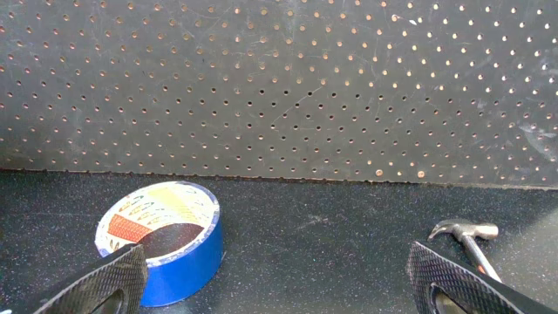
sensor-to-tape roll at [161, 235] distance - 26.9 centimetres
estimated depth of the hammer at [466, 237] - 26.4 centimetres
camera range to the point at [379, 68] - 29.3 centimetres
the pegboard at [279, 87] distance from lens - 30.1 centimetres
